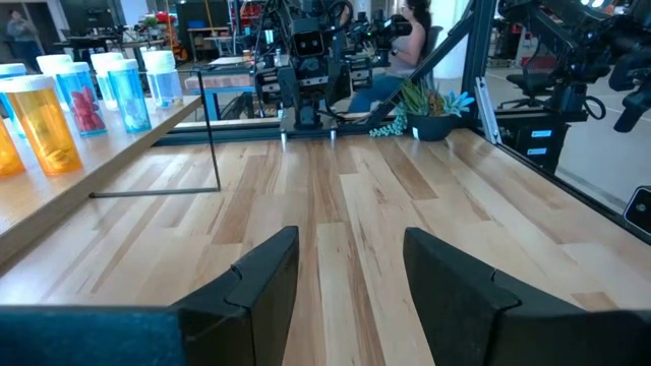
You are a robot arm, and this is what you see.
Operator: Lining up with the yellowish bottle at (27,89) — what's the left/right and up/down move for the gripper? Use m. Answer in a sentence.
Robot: Relative to where the gripper currently aims, the yellowish bottle at (27,89) lies 0.193 m left and 0.042 m up.
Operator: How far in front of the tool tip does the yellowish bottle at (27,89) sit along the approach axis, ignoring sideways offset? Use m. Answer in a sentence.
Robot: The axial distance from the jaws to the yellowish bottle at (27,89) is 0.109 m.
